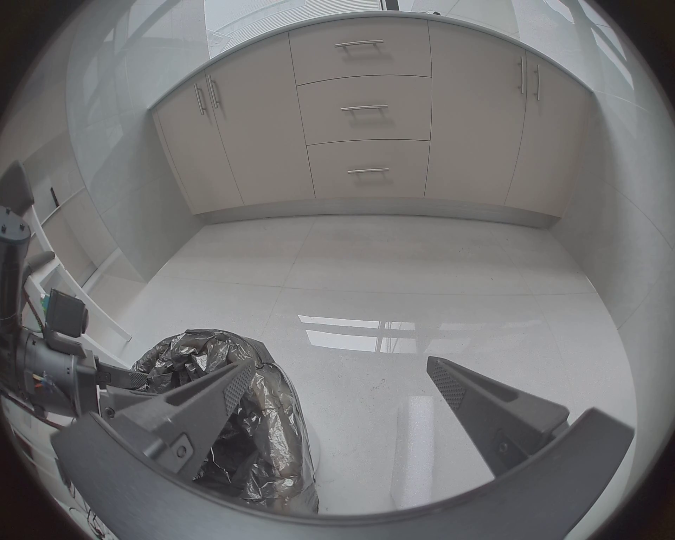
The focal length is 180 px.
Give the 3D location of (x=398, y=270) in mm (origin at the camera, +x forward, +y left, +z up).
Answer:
(545, -188, 0)

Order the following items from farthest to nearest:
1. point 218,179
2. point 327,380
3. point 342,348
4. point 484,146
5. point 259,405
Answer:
point 218,179, point 484,146, point 342,348, point 327,380, point 259,405

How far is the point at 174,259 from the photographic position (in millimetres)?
761

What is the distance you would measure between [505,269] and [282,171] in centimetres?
92.5

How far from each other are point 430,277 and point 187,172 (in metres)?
1.197

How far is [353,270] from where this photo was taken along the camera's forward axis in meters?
0.567

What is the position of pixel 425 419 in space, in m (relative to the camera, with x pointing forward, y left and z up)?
(0.257, -0.165, -0.277)

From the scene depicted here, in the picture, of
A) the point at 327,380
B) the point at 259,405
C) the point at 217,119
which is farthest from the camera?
the point at 217,119

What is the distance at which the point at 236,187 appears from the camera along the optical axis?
0.755 meters

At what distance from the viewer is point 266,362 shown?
151 mm

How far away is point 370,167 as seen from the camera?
24.44 inches

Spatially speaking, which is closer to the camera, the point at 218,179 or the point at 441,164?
the point at 441,164

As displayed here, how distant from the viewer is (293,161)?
64.7cm

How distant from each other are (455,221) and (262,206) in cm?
93.5

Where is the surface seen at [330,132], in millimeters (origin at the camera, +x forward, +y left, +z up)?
(552, 23, 490)

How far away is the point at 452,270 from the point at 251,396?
59.8 cm

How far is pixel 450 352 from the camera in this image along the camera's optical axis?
34.4cm

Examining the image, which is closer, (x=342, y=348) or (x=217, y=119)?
(x=342, y=348)

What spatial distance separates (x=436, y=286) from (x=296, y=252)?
1.602 feet

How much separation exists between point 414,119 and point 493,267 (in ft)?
1.854

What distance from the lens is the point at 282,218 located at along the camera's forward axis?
2.962 feet

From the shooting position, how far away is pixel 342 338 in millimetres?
408

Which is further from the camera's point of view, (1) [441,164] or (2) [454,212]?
(2) [454,212]
